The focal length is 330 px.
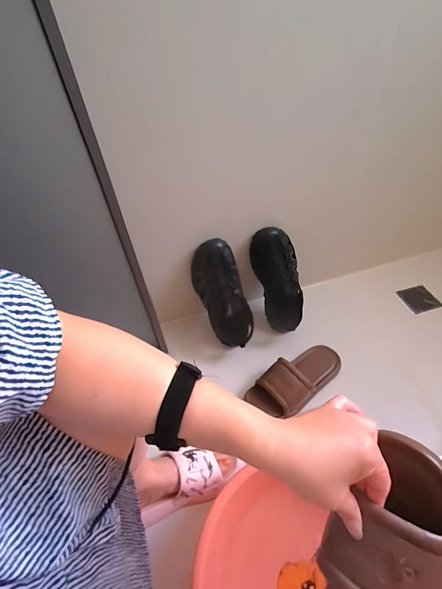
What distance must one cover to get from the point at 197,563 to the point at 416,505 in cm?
36.0

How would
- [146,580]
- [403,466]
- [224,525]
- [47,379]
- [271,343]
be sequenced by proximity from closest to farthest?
[47,379] → [403,466] → [146,580] → [224,525] → [271,343]

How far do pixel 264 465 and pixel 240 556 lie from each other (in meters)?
0.450

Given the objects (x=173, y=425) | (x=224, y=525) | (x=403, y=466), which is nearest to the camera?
(x=173, y=425)

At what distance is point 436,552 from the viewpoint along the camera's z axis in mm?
276

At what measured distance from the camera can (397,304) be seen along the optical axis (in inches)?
39.85

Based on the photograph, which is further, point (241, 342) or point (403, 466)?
point (241, 342)

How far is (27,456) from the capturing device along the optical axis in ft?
1.017

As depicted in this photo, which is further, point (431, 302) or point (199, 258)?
point (431, 302)

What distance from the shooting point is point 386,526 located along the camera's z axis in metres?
0.288

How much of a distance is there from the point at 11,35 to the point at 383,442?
45.8cm

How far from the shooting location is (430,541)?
27.7 centimetres

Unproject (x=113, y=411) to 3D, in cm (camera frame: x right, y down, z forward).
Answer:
(-8.8, 9.5, 26.6)

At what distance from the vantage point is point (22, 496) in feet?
1.016

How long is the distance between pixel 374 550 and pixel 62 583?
32.2 centimetres

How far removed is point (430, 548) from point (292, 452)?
0.146 meters

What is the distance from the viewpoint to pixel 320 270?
1.118 metres

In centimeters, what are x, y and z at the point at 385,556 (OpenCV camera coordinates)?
(14.2, 22.6, 28.2)

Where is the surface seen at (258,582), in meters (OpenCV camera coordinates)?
(0.064, 0.494, 0.561)

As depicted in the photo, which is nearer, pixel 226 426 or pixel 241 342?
pixel 226 426

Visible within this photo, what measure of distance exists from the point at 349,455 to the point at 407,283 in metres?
0.937

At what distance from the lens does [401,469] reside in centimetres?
31.5

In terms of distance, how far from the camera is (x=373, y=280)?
106.6cm
